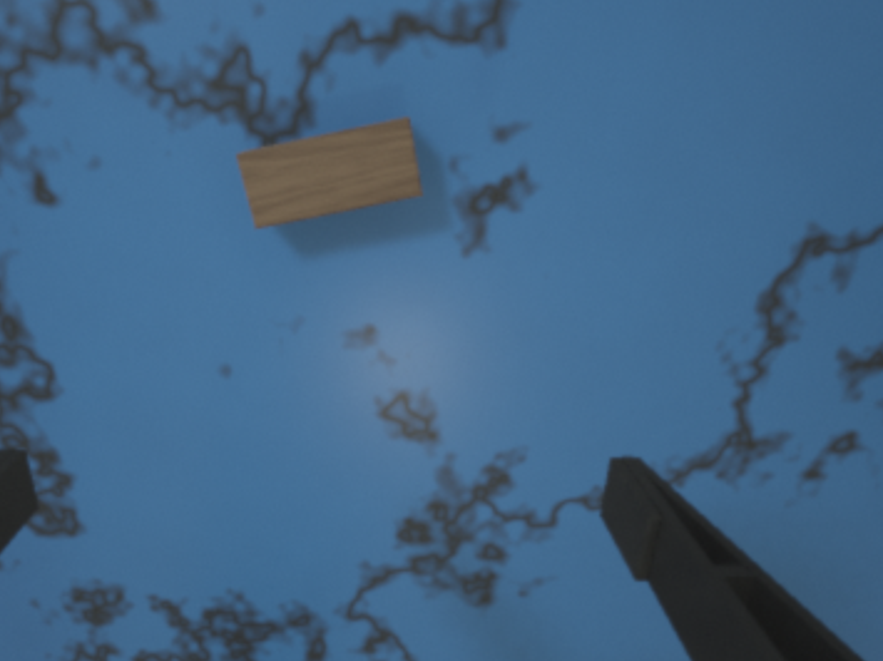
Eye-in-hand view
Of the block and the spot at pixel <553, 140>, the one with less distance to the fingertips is the block.
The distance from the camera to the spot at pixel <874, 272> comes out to 23.6 cm.
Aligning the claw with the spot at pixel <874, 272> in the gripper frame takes 21.0 cm right and 0.1 cm up.
